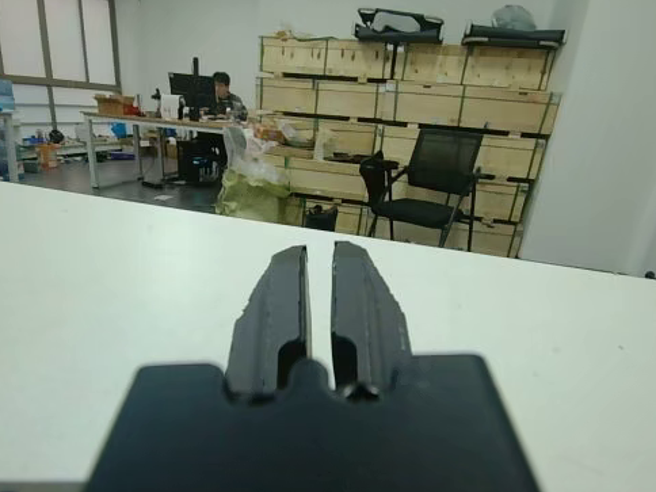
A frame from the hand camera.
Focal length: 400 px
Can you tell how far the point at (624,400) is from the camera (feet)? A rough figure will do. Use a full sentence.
Looking through the camera, the point at (624,400) is about 1 foot away.
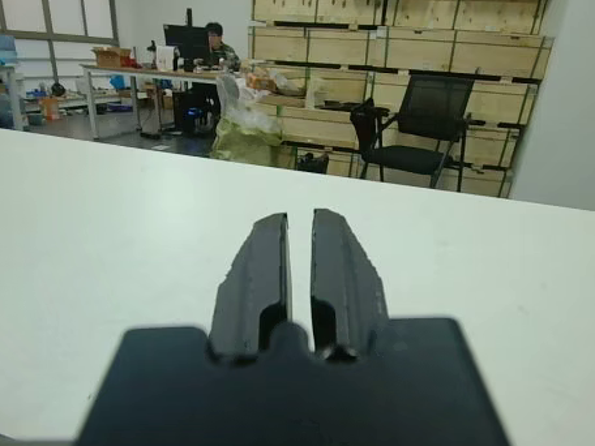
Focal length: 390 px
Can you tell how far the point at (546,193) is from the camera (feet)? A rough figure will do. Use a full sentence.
Looking through the camera, the point at (546,193) is about 7 feet away.
